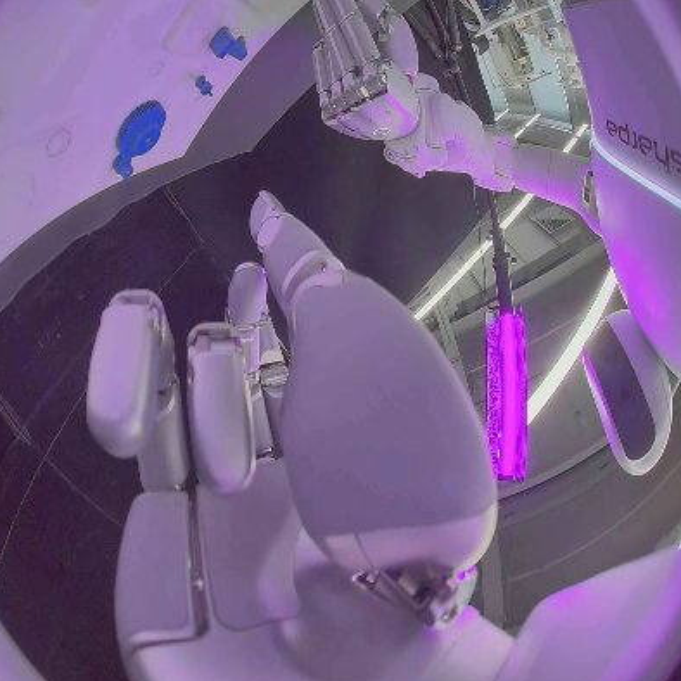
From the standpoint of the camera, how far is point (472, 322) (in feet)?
8.00

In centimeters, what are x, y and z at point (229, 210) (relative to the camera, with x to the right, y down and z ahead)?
(-45.1, -42.4, 81.5)

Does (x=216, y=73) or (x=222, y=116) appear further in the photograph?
(x=222, y=116)

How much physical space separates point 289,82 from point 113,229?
0.70 meters

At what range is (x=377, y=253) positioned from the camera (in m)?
0.98

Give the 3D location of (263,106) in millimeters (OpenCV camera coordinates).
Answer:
(-167, -426, 400)

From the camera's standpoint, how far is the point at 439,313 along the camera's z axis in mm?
2655

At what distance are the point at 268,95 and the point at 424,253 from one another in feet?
2.85

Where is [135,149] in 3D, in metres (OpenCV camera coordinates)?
(-0.208, -0.155, 0.145)

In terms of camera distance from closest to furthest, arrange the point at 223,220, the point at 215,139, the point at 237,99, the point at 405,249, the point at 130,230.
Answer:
the point at 237,99, the point at 215,139, the point at 130,230, the point at 223,220, the point at 405,249

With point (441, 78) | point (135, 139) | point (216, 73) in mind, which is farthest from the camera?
point (441, 78)

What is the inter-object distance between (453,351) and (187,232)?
2528 mm

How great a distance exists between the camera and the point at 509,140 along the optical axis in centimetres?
31.3

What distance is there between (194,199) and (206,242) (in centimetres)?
16.1

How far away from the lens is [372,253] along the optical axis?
0.98 meters

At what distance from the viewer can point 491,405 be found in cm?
52.0

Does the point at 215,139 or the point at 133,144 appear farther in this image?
the point at 215,139

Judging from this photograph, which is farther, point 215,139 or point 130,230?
point 130,230

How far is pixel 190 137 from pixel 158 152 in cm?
7.3

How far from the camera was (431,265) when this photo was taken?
42.75 inches

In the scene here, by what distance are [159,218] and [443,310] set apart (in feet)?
9.08

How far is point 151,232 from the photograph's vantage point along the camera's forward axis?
2.156 ft

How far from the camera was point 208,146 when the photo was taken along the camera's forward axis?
35.0cm
